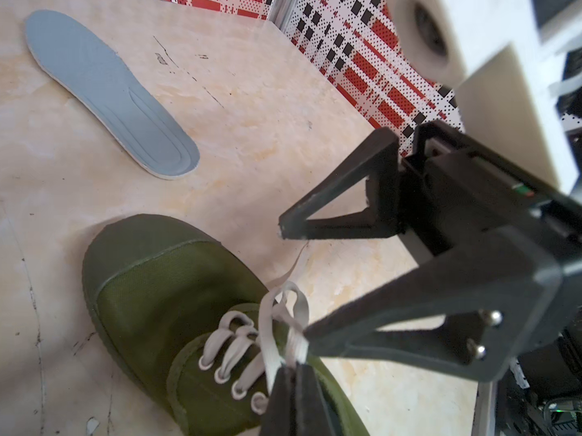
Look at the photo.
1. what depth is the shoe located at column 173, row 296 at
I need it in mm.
The camera is 176 millimeters from the shoe located at column 173, row 296.
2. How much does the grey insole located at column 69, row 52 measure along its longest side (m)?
My estimate is 0.230 meters.
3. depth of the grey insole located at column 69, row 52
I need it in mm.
Estimated at 286 millimeters.
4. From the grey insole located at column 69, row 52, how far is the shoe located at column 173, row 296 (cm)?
My estimate is 28.6 centimeters.
